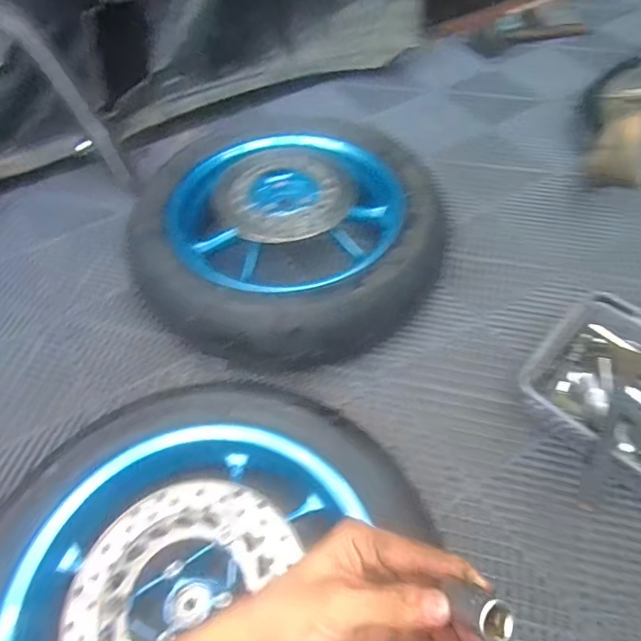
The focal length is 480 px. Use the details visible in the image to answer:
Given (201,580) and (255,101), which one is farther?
(255,101)

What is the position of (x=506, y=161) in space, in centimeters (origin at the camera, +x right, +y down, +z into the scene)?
(40.0, -34.3, 103.7)

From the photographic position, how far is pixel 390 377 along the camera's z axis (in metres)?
0.738

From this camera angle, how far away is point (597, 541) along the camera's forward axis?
59.6 centimetres

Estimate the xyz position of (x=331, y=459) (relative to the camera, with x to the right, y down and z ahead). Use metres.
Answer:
(0.013, 0.163, 0.566)

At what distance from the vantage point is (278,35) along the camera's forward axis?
112.1cm

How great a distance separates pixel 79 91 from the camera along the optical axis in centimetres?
93.1

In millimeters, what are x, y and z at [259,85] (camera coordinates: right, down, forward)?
(-148, -573, 1173)

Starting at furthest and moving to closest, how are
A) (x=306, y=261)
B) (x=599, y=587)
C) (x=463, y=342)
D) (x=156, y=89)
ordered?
(x=156, y=89) > (x=306, y=261) > (x=463, y=342) > (x=599, y=587)

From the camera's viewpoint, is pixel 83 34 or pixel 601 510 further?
pixel 83 34

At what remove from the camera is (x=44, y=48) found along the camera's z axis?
2.871 feet

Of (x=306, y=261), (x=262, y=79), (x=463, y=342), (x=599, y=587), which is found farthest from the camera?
(x=262, y=79)

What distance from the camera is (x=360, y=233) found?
0.817 m

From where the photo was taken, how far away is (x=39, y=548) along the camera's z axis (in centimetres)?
51.0

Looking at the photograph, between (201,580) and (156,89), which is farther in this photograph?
(156,89)

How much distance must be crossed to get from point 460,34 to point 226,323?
108.0cm

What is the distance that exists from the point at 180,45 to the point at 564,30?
97.4 cm

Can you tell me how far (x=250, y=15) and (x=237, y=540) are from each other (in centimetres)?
106.8

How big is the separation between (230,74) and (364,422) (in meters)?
0.880

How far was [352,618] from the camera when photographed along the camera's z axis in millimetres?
265

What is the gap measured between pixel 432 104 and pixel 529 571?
1.032 metres

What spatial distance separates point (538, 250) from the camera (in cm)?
90.6

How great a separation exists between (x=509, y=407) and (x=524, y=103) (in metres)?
0.811
